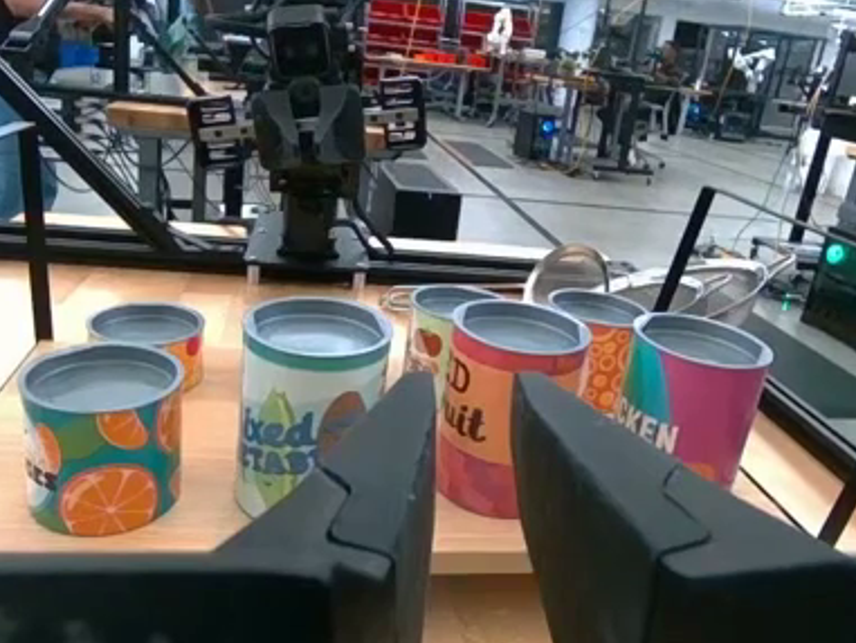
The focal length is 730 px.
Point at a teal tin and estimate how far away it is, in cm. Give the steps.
Location: (102, 396)
Opposite edges: (98, 345), (112, 533)
Apparent size = √((112 − 98)² + (533 − 345)²) = 189 px
Actual size ≈ 8.0 cm
Depth = focal length × actual size ÷ apparent size = 730 × 8.0 ÷ 189 = 30.9 cm
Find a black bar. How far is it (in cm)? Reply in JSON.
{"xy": [834, 520], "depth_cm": 33.8}
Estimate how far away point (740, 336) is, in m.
0.369
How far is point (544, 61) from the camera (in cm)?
438.9
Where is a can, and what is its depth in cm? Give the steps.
Location: (515, 336)
Opposite edges: (495, 517), (525, 305)
Apparent size = √((525 − 495)² + (517 − 305)²) = 214 px
Actual size ≈ 10.3 cm
Depth = focal length × actual size ÷ apparent size = 730 × 10.3 ÷ 214 = 35.1 cm
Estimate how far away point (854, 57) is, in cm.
321.1
